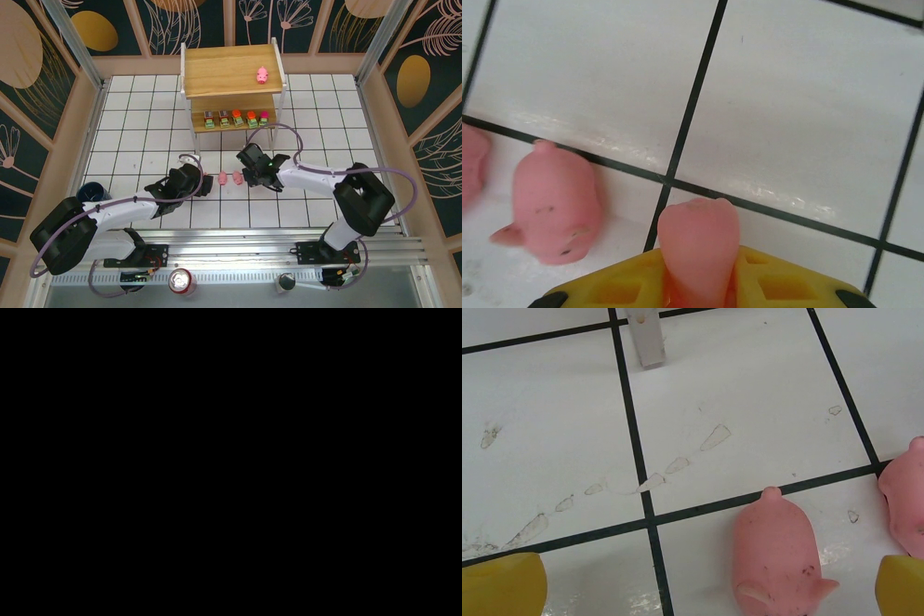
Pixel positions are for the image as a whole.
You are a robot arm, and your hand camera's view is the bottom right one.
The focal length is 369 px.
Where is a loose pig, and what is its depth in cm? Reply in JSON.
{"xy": [777, 571], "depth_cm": 11.9}
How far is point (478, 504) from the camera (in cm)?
15.0
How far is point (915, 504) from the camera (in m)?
0.133
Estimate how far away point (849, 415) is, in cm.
16.9
